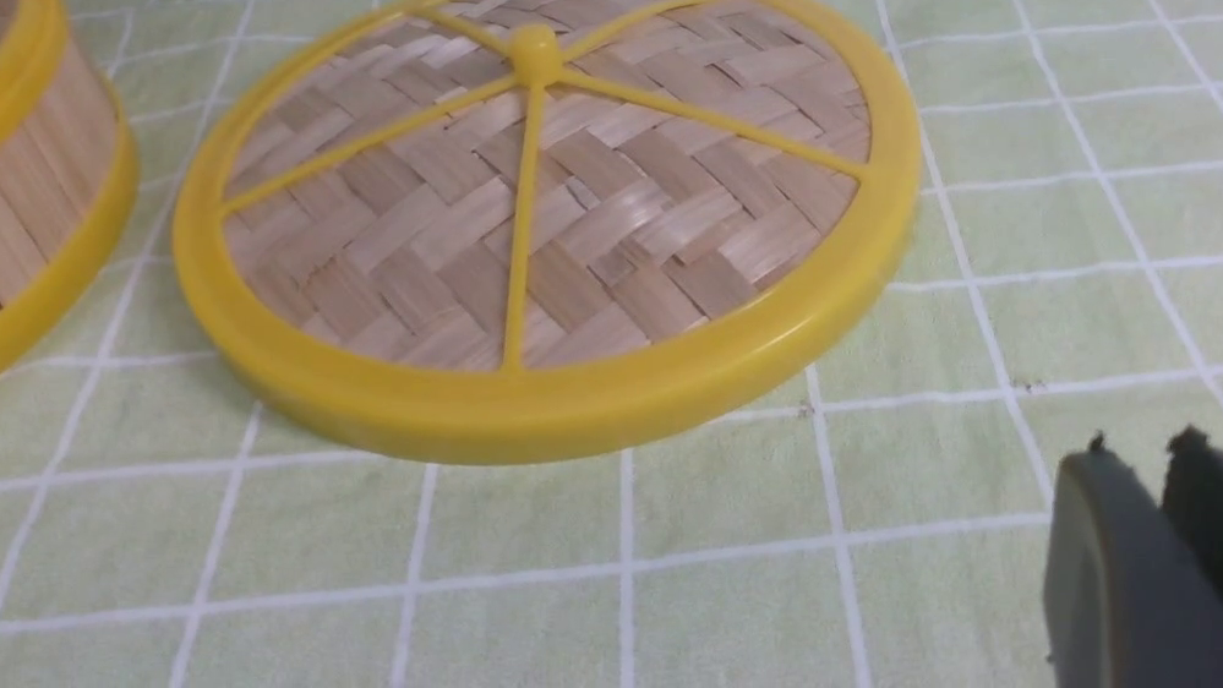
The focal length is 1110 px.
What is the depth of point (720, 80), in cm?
35.2
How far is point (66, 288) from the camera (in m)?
0.331
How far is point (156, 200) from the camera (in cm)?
36.7
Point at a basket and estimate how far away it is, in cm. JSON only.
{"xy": [492, 298], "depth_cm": 29.1}
